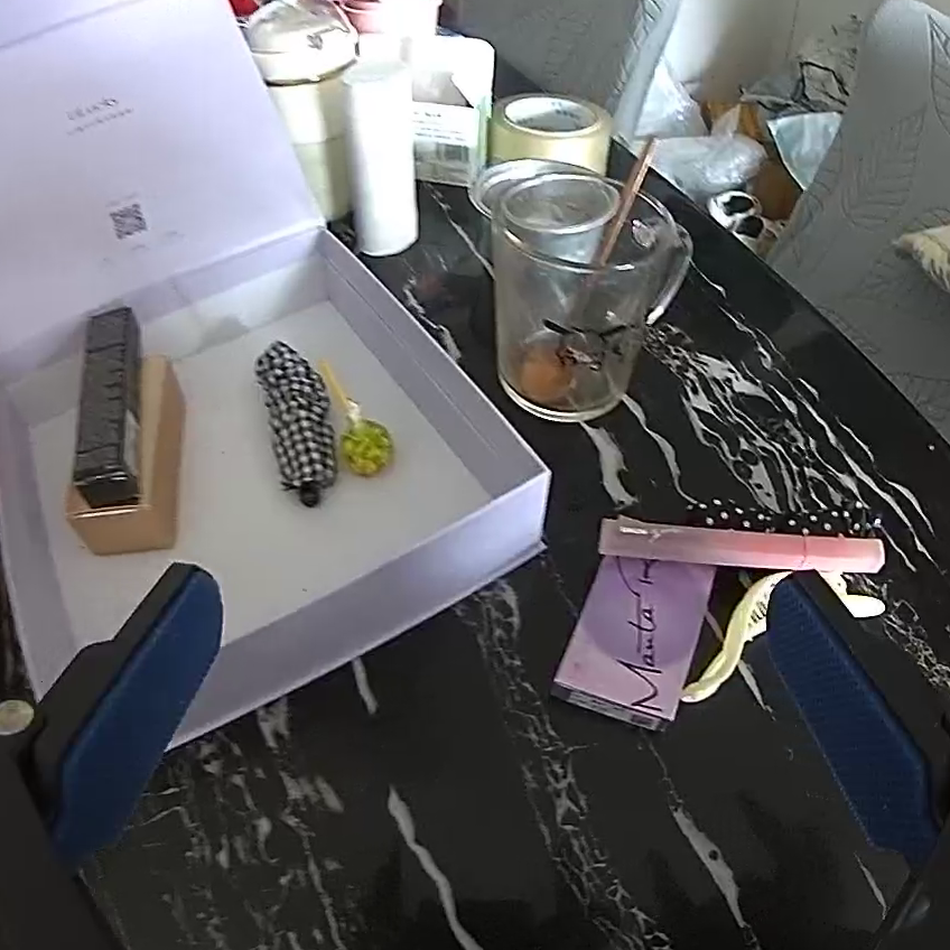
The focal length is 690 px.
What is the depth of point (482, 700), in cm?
25.9
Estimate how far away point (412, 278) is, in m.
0.460
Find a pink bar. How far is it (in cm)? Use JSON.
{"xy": [624, 538], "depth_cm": 28.5}
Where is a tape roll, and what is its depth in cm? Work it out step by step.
Position in the image: (580, 133)
Edges: (489, 126), (611, 138)
Size in pixels = √((611 - 489)² + (138 - 126)²) = 123 px
True size ≈ 9.9 cm
Depth = focal length × true size / size in pixels = 690 × 9.9 / 123 = 55.5 cm
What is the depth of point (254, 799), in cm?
22.2
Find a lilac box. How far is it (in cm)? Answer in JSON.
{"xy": [113, 154], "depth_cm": 35.8}
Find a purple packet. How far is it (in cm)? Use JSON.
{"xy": [624, 664], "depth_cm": 25.4}
